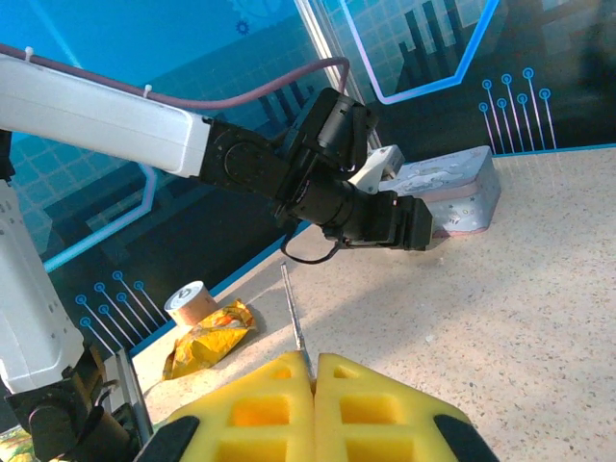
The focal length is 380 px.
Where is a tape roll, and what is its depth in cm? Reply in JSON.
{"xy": [191, 303], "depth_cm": 61.3}
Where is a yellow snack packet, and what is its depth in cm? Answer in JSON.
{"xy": [206, 344], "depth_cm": 51.9}
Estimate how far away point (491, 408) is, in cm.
29.5
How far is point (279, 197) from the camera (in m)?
0.35
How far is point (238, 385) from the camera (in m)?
0.07
